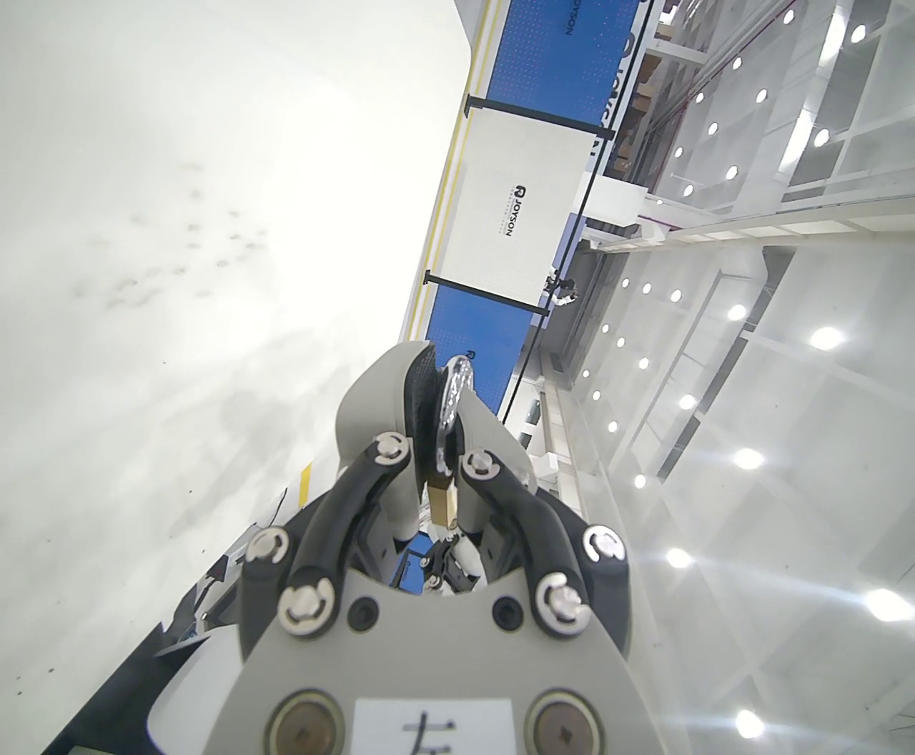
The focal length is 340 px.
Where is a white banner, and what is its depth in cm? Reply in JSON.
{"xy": [519, 176], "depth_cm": 297.2}
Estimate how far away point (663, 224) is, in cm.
463.8
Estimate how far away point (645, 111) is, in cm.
504.2
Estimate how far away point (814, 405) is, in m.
2.921
